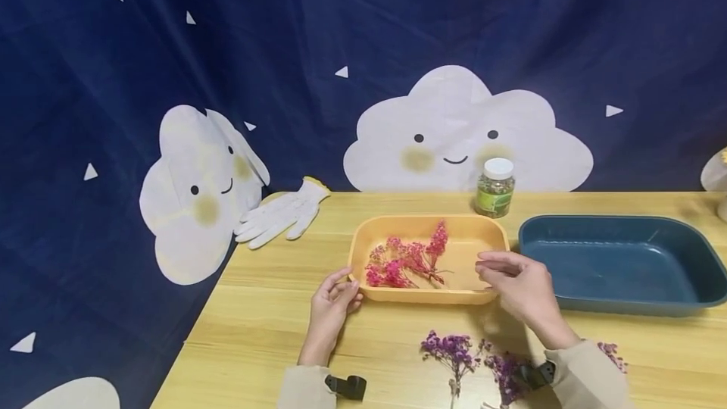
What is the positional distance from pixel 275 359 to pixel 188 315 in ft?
0.594

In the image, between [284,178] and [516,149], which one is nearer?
[516,149]

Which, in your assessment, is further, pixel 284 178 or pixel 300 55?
pixel 284 178

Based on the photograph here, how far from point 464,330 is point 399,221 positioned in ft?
0.775

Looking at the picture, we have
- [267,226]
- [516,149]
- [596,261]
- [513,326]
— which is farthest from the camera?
[267,226]

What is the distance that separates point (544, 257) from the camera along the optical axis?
585 mm

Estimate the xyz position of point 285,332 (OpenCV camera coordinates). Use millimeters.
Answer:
(-125, 228, 558)

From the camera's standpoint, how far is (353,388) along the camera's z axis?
454 mm

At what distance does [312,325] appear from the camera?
47.7 centimetres

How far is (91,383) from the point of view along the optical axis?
1.374 ft

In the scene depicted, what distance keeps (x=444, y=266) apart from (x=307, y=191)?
359 millimetres

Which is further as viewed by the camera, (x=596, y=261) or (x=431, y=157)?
(x=431, y=157)

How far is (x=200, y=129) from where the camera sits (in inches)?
25.01

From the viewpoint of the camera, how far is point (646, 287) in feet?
1.663

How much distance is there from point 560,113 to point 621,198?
0.213 metres

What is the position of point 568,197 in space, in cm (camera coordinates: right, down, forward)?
(38.6, -1.5, 66.8)

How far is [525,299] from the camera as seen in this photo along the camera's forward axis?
15.39 inches

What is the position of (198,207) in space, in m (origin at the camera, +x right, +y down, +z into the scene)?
(-0.294, 0.006, 0.636)

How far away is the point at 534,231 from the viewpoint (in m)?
0.600

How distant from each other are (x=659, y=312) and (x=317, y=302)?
0.475m

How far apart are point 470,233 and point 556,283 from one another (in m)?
0.159

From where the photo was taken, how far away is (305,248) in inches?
26.51

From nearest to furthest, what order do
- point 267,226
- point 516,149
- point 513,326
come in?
point 513,326
point 516,149
point 267,226
